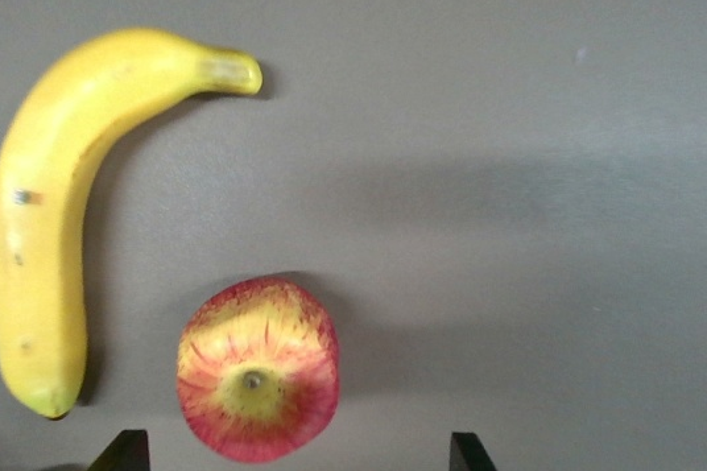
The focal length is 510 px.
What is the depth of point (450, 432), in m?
0.264
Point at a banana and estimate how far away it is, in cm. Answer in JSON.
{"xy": [125, 75], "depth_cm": 20.6}
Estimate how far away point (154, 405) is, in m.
0.262
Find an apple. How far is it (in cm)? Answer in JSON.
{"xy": [257, 350], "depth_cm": 18.9}
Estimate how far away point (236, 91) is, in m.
0.223
